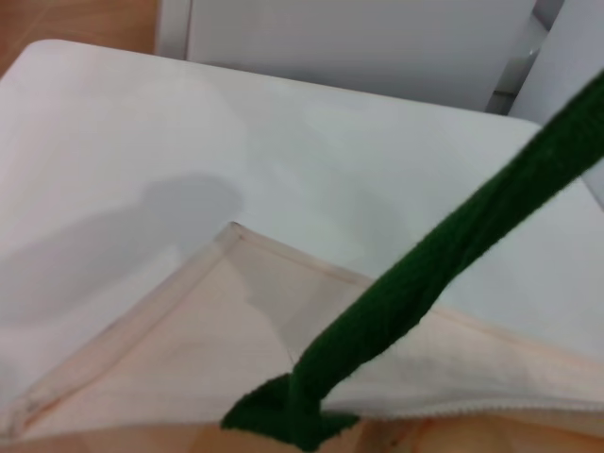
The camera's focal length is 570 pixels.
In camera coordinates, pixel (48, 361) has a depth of 30.0 centimeters.
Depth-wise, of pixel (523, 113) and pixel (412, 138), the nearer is pixel (412, 138).
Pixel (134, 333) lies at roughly 32.0 centimeters from the camera.
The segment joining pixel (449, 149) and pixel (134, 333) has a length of 35.1 centimeters.
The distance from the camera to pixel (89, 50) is 56.2 centimeters.
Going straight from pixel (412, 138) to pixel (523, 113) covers 22.7 centimeters.
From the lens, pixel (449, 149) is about 54.8 centimeters away.
